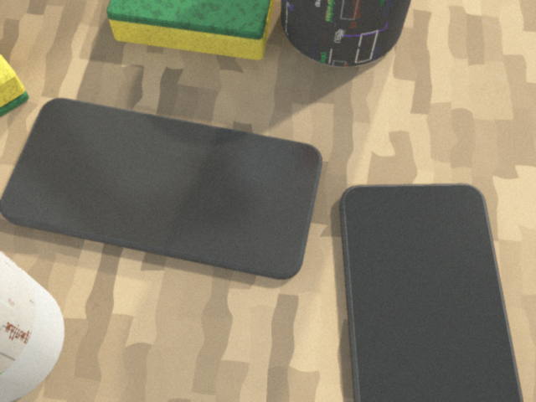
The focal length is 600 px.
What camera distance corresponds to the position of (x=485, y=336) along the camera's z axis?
11.09 inches

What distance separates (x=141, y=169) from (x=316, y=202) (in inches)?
3.69

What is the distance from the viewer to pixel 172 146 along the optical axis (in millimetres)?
324

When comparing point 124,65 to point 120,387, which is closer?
point 120,387

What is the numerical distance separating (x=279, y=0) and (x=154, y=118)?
0.116 meters

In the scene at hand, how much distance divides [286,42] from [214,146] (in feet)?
0.287

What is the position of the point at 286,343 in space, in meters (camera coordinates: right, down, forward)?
(0.009, 0.068, 0.288)

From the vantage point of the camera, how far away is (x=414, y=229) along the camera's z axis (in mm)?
304

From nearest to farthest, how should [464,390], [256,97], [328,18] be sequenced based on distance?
[464,390], [328,18], [256,97]

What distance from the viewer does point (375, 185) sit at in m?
0.315

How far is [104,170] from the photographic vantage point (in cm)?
31.7

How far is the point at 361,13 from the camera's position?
31.1cm

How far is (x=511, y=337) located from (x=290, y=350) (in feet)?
0.341

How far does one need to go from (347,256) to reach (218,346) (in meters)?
0.076

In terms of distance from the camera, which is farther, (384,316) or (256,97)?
(256,97)

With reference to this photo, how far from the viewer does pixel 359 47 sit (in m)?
0.335

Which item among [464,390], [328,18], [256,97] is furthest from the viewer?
[256,97]

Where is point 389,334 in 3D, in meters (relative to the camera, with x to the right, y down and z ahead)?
(0.057, 0.062, 0.282)

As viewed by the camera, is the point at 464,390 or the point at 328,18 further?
the point at 328,18

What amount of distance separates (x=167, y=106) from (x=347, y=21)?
0.362ft

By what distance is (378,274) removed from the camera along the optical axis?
0.965 ft

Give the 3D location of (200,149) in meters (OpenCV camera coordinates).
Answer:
(-0.036, -0.028, 0.323)

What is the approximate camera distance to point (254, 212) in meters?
0.308
